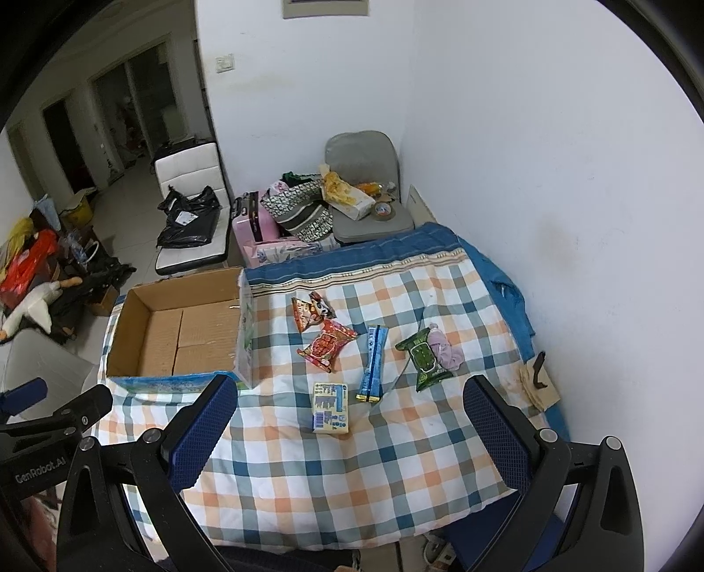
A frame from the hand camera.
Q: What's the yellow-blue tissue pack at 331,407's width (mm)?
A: ~65 millimeters
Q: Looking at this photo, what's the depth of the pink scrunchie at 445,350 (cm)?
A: ~54.0 centimeters
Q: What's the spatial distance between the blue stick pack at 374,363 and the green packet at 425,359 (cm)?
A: ~10.3 centimeters
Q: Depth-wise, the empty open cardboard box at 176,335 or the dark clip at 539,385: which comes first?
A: the dark clip
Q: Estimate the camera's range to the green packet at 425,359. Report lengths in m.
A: ~0.522 meters
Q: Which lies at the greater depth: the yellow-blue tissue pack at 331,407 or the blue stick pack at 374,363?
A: the blue stick pack
